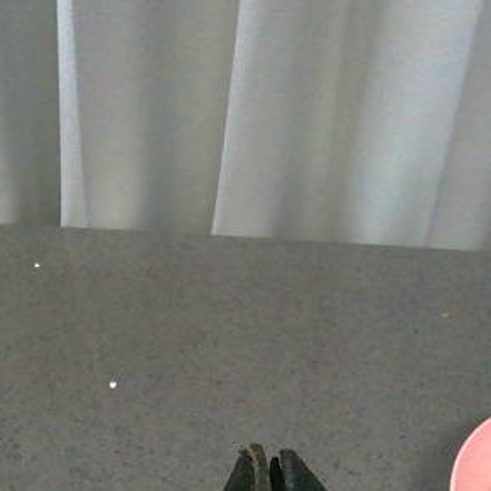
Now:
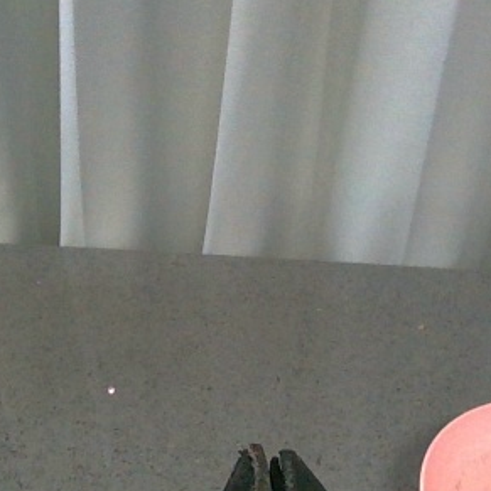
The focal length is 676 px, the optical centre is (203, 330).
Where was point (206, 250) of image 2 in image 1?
[215, 230]
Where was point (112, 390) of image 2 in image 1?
[113, 384]
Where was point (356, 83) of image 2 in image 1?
[378, 50]
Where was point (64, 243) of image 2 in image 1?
[65, 223]
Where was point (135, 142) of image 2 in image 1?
[139, 116]
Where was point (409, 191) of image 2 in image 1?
[433, 168]
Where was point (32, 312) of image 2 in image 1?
[30, 299]
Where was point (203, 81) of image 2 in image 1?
[212, 49]
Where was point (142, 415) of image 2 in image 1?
[146, 412]
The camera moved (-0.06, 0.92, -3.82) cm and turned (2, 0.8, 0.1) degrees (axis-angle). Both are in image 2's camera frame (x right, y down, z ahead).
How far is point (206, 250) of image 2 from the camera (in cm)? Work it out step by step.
In image 1: (215, 230)
Lens distortion: small
With the camera's turn undone = (215, 230) rotated by (-2, -0.8, -0.1) degrees = (205, 254)
Parallax in y = 254 − 250 = 4 px, too small to triangulate
Depth ≈ 72.9 cm
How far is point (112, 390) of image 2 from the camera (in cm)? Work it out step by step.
In image 1: (113, 384)
Lens distortion: small
With the camera's turn undone = (113, 384) rotated by (-2, -0.8, -0.1) degrees = (103, 408)
Parallax in y = 408 − 390 = 18 px
Pixels from centre = 408 − 330 = 78 px
Depth = (focal length × move down − pixels from centre × move ahead) / parallax = (676 × 0.92 − 78 × (-3.82)) / 18 = (621.92 − (-297.96)) / 18 = 919.88 / 18 = 51.1 cm
